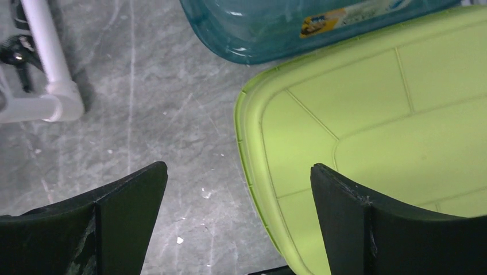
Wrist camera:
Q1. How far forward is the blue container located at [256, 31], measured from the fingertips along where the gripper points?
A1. 17.7 cm.

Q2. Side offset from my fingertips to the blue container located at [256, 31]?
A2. 1.4 cm to the right.

